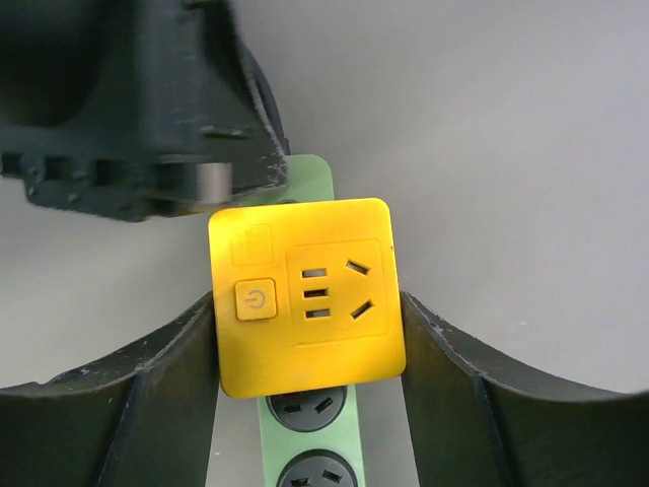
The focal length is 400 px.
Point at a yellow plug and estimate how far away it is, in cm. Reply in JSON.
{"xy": [305, 283], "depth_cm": 12.2}
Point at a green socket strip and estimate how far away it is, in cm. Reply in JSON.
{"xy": [309, 172], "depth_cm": 19.2}
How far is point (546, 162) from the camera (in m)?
0.242
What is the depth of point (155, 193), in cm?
8.8
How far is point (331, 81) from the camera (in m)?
0.229
